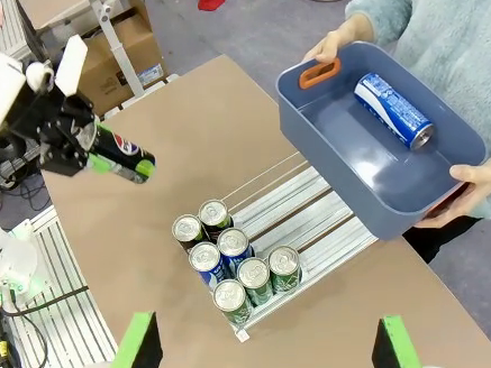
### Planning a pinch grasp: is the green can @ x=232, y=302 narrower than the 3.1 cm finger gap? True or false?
False

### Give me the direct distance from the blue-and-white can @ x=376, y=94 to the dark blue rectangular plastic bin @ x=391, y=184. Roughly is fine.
~15 cm

